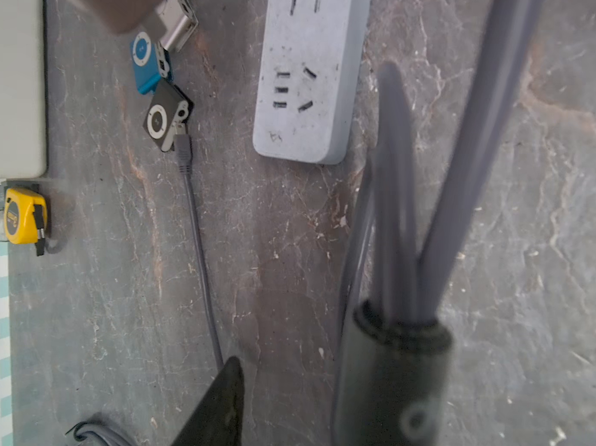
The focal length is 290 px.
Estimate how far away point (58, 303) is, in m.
0.33
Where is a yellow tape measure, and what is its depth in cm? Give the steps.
Position in the image: (22, 215)
Opposite edges: (23, 243), (28, 190)
Apparent size = √((28 - 23)² + (243 - 190)²) = 53 px
Actual size ≈ 5.5 cm
Depth = focal length × actual size / apparent size = 290 × 5.5 / 53 = 30.1 cm
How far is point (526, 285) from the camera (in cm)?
11.7
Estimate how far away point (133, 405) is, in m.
0.26
